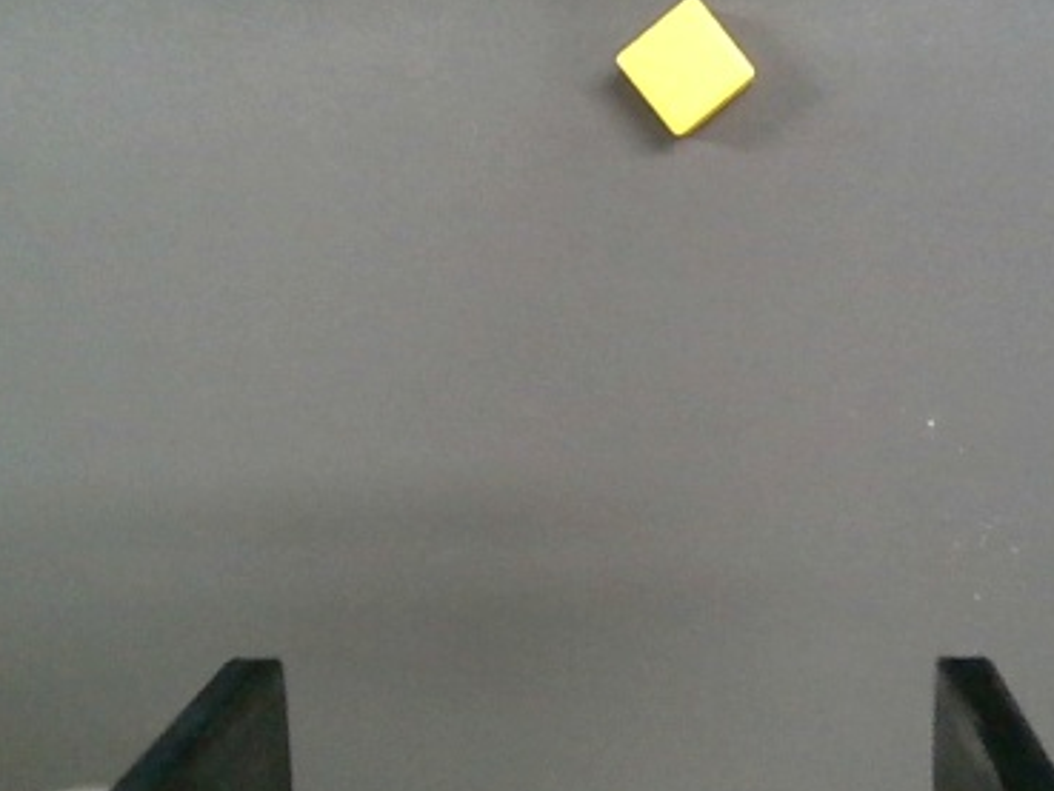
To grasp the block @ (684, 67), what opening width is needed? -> 6 centimeters.
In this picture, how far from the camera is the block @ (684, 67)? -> 54 centimeters.
